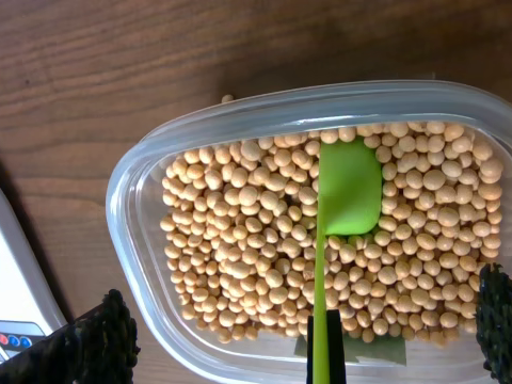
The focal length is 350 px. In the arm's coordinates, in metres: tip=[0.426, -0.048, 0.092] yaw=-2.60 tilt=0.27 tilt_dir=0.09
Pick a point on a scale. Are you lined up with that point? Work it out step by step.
Scale: pixel (8, 313)
Spot straight below the gripper: (323, 238)
Offset right in the picture ≈ -0.252 m
Offset up in the picture ≈ -0.113 m
Picture right, in the arm's axes = (cos(yaw), sin(yaw)) = (cos(-2.60), sin(-2.60)) = (-0.857, -0.516)
Picture up, in the arm's axes = (-sin(yaw), cos(yaw)) = (0.516, -0.857)
Move = offset right × picture right + offset up × picture up = -0.252 × (-0.857, -0.516) + (-0.113) × (0.516, -0.857) = (0.158, 0.227) m
New position = tip + move = (0.426, -0.048) + (0.158, 0.227) = (0.584, 0.179) m
Length of the move = √(0.158² + 0.227²) = 0.277 m
Lined up (within 0.02 m)? 0.277 ≥ 0.02, so no
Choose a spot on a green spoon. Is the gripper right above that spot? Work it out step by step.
Green spoon: pixel (351, 180)
Spot straight below the gripper: (323, 238)
Offset right in the picture ≈ 0.011 m
Offset up in the picture ≈ 0.026 m
Picture right, in the arm's axes = (cos(yaw), sin(yaw)) = (cos(-2.60), sin(-2.60)) = (-0.857, -0.516)
Picture up, in the arm's axes = (-sin(yaw), cos(yaw)) = (0.516, -0.857)
Move = offset right × picture right + offset up × picture up = 0.011 × (-0.857, -0.516) + 0.026 × (0.516, -0.857) = (0.004, -0.028) m
New position = tip + move = (0.426, -0.048) + (0.004, -0.028) = (0.430, -0.076) m
Length of the move = √(0.004² + (-0.028)²) = 0.028 m
Lined up (within 0.02 m)? 0.028 ≥ 0.02, so no
